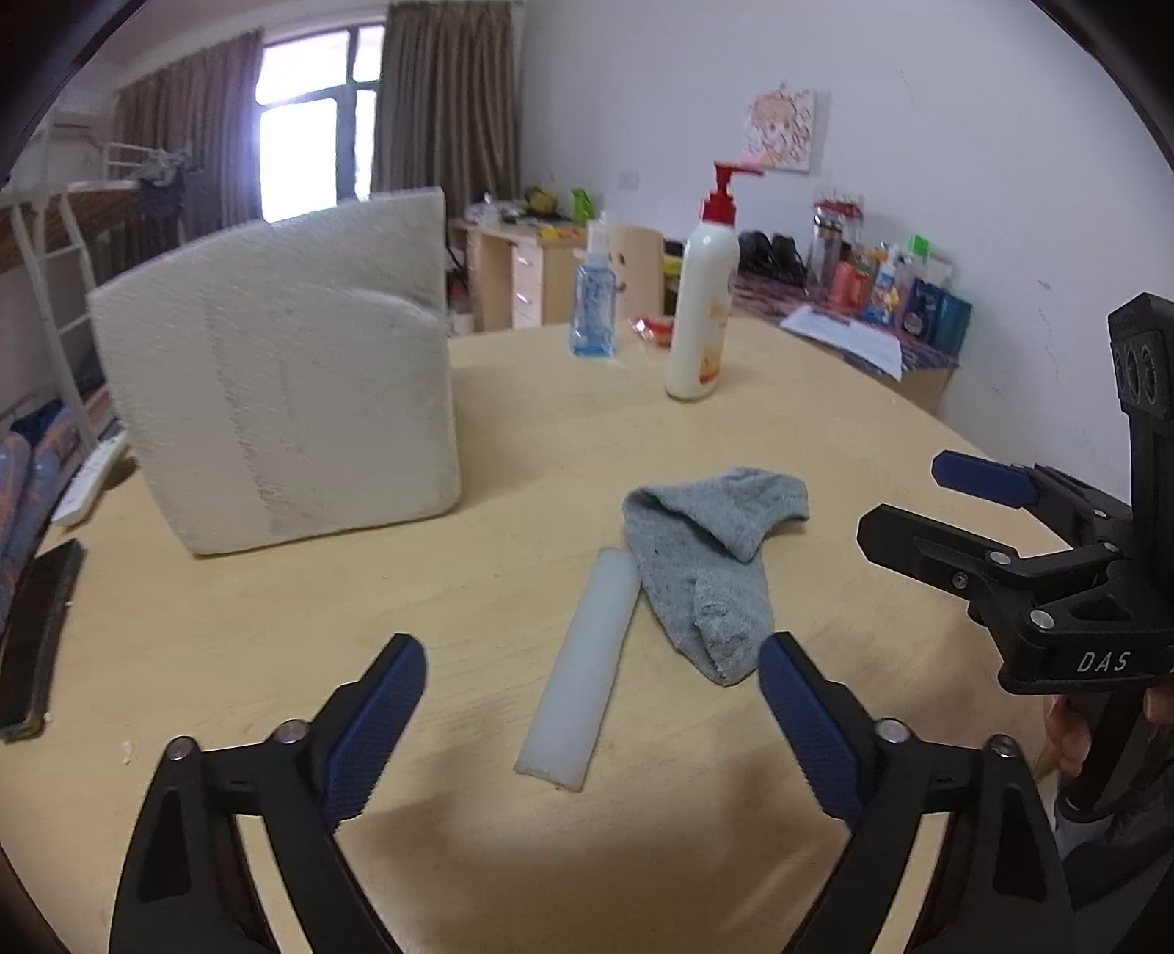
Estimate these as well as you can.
> Camera-to-foam box range? Use inches. No need to be exact. Just the number.
6
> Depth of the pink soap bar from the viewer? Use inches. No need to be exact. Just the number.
not in this picture
